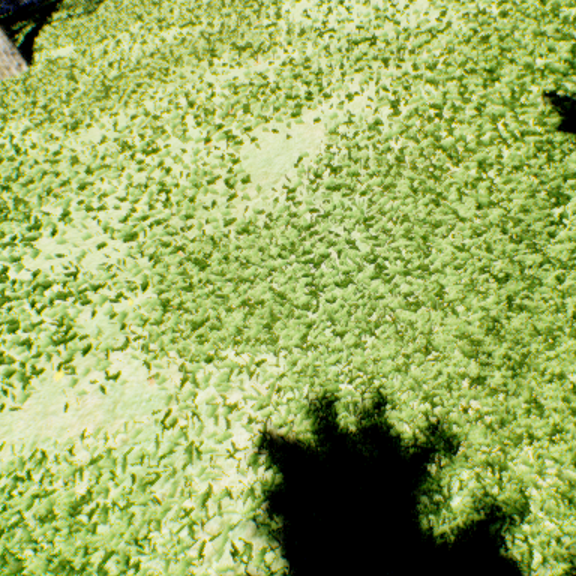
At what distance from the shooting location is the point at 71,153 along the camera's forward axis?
24.2 feet

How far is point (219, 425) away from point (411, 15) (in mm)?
7057

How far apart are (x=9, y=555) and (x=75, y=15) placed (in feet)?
58.6

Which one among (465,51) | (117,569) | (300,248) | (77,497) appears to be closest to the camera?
(117,569)

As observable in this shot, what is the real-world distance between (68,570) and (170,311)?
195cm

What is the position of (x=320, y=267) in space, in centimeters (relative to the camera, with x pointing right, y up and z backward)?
(31, 19, -426)

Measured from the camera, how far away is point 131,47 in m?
10.6

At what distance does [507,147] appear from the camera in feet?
15.4

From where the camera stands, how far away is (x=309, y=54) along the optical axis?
7.26 m

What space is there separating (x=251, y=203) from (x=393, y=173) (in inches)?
61.0

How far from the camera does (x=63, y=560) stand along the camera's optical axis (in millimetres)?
3246

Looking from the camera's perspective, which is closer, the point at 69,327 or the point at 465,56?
the point at 69,327

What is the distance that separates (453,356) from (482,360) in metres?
0.20

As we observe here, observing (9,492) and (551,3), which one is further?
(551,3)

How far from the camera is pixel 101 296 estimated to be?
4706 mm

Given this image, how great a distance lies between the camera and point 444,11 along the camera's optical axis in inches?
277

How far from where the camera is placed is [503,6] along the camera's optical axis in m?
6.63

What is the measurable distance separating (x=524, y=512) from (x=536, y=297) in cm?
155

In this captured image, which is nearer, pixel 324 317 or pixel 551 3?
pixel 324 317

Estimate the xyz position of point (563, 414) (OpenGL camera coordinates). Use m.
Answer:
(1.75, -0.80, -2.93)

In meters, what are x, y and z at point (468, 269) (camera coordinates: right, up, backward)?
(1.49, 0.16, -3.78)

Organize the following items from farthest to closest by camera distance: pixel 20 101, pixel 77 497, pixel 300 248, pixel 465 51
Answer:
pixel 20 101 > pixel 465 51 > pixel 300 248 > pixel 77 497

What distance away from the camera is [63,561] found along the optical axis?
3.19m
